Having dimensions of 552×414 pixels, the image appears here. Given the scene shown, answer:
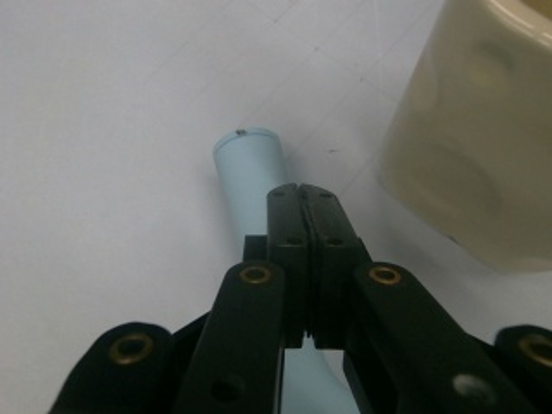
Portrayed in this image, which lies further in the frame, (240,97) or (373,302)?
(240,97)

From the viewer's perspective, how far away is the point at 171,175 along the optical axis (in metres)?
0.184

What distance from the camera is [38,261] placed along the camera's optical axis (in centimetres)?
17.6

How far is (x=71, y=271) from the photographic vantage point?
0.174 meters

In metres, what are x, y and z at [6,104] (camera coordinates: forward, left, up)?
(0.204, 0.150, 0.057)

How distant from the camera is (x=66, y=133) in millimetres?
195

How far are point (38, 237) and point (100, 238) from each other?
0.032 metres

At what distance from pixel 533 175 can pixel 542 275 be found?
0.090m

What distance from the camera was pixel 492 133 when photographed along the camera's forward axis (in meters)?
0.091

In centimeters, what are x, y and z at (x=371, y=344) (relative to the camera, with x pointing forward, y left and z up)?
(6.5, -1.7, -2.4)

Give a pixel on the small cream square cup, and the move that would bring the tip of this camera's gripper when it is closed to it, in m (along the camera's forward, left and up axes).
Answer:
(509, 156), offset (-0.019, -0.051, 0.019)

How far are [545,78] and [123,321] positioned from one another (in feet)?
0.557

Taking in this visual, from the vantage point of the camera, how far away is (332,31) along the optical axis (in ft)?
0.663

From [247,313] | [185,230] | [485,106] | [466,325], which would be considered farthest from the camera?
[185,230]

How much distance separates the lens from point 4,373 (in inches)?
6.40

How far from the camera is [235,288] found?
6.9 cm

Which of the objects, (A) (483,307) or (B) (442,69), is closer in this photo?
(B) (442,69)

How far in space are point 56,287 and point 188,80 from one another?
0.402 feet
